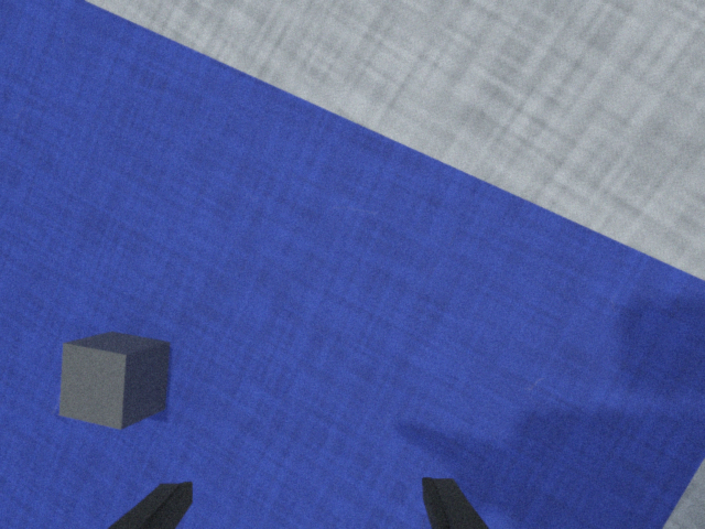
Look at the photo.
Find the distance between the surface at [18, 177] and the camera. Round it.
~32 centimeters.
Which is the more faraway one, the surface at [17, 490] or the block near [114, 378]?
The surface at [17, 490].
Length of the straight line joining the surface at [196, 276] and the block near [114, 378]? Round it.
~5 centimeters.
